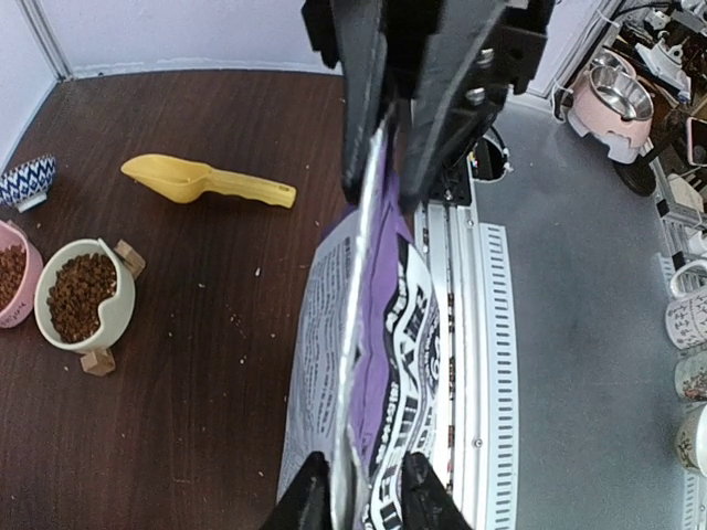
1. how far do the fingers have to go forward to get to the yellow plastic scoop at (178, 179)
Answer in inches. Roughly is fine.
14
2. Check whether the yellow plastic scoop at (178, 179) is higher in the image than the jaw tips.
yes
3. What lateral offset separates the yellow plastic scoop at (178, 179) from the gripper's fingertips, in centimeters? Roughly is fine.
24 left
